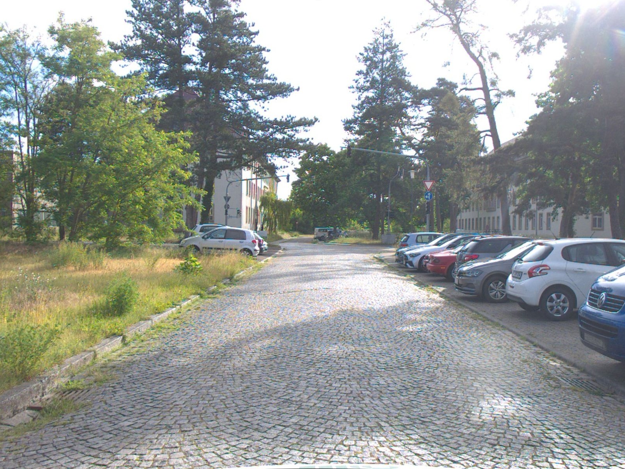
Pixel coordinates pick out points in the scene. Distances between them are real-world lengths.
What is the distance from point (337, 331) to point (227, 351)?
6.96 ft

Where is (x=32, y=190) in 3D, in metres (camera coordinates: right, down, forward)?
(-12.74, -1.89, 28.73)

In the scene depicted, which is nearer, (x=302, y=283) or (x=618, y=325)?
(x=618, y=325)

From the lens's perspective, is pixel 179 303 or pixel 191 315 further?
pixel 179 303

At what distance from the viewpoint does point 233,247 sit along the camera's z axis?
2952cm

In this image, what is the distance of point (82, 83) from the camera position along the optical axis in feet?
92.0

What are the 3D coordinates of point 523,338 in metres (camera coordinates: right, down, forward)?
(3.37, 1.58, 10.09)

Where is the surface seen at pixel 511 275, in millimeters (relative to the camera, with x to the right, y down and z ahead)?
(4122, 811, 13064)

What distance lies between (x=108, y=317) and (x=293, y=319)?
3066mm

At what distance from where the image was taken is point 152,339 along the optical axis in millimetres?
9421

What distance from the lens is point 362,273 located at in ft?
75.3

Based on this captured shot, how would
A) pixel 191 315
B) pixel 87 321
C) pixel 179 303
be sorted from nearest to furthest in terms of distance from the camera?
pixel 87 321
pixel 191 315
pixel 179 303

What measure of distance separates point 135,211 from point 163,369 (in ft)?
65.3

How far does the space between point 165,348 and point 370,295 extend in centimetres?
755

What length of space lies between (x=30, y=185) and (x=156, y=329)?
21511mm

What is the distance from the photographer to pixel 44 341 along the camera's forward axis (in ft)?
22.4

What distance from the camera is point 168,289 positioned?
1404 centimetres

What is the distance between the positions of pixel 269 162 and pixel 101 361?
45.1 meters

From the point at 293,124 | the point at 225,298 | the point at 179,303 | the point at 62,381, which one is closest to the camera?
the point at 62,381

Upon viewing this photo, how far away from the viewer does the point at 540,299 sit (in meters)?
11.9

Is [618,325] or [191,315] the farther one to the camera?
[191,315]

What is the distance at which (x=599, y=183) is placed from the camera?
28.8 m

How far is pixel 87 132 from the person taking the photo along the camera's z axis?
26.4 m
